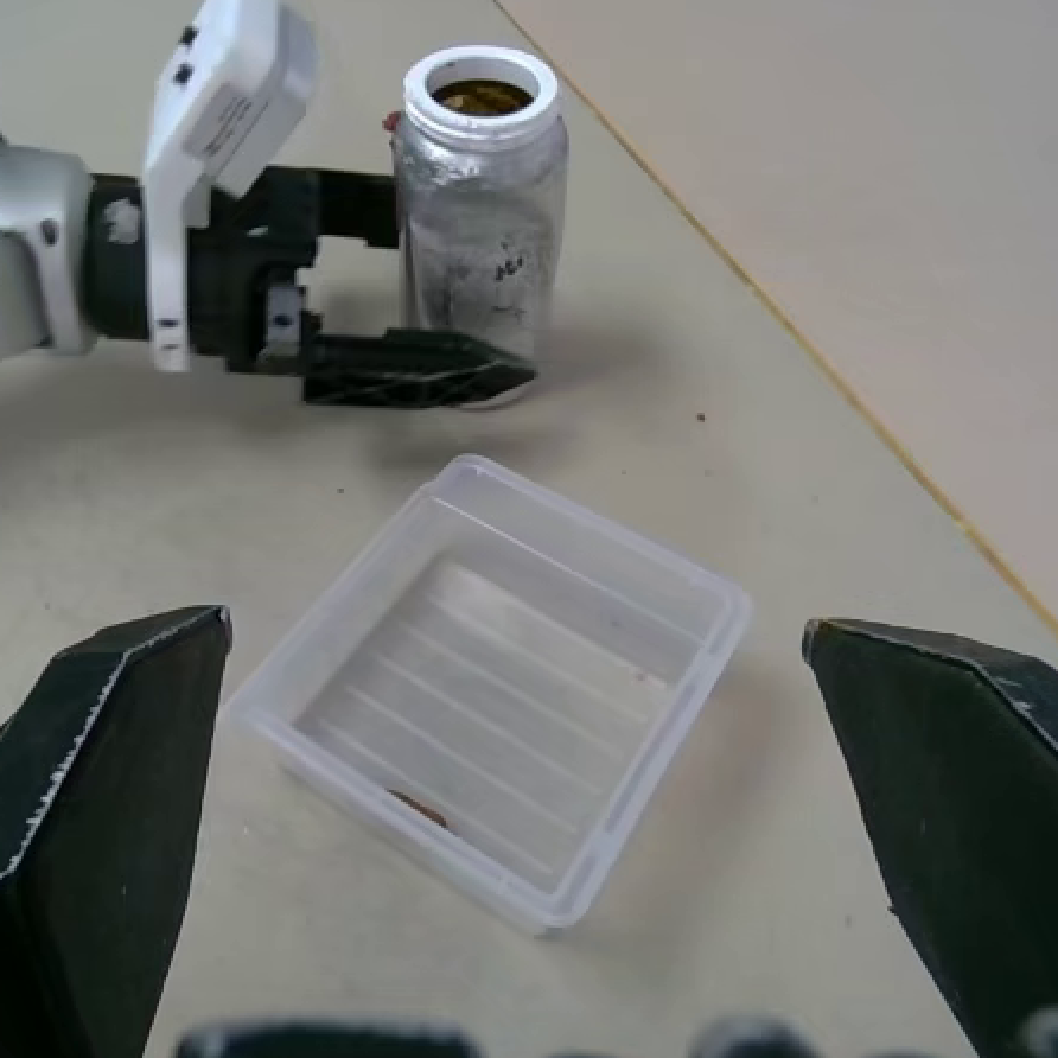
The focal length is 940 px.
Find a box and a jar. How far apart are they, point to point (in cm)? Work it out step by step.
Box: at (494, 677), depth ≈ 28.2 cm
Jar: at (485, 186), depth ≈ 29.2 cm
Offset in the image plane ≈ 15.1 cm
Depth offset = 29.2 - 28.2 = 1.0 cm
Distance = sqrt(offset in the image plane^2 + depth offset^2) = sqrt(15.1^2 + 1.0^2) = 15.1 cm
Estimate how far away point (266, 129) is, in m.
0.255
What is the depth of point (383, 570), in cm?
29.6
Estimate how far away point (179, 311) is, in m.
0.285
